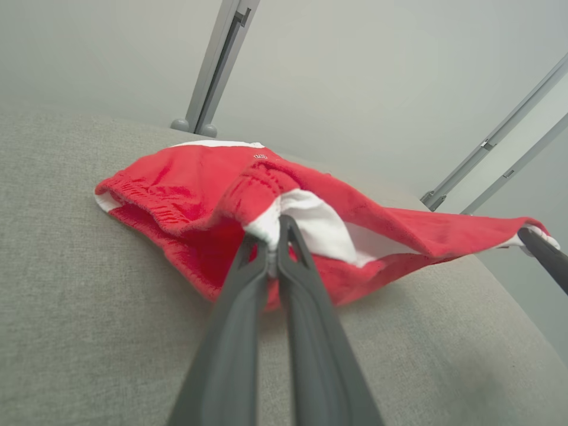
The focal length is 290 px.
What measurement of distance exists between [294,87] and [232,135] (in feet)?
0.635

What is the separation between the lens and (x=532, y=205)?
95.8cm

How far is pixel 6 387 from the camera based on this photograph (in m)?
0.129

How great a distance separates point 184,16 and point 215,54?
0.283 feet

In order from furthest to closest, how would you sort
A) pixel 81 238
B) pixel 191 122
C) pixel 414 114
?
pixel 414 114 → pixel 191 122 → pixel 81 238

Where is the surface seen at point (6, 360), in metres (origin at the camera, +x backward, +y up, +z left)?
(-0.135, -0.073, 0.137)

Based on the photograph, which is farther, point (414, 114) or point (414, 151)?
point (414, 151)

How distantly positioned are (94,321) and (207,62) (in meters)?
0.564

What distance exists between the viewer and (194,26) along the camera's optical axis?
0.525m

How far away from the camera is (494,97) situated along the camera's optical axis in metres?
0.943

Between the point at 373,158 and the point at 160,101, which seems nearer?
the point at 160,101

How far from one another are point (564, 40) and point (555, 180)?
1.442ft

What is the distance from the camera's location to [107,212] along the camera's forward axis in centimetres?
22.1

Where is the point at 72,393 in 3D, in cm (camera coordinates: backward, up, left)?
(-13.9, -9.0, 10.5)

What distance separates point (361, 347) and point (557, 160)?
1.090m

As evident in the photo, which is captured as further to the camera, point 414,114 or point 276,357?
point 414,114

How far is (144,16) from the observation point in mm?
487

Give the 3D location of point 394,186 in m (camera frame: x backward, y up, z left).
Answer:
(-0.616, 0.058, -0.236)

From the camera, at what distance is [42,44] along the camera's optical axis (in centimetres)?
46.1

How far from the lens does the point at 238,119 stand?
708mm

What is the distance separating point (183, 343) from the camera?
0.181 m

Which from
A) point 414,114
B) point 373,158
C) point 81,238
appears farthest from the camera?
point 373,158

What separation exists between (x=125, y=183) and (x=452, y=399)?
341 mm
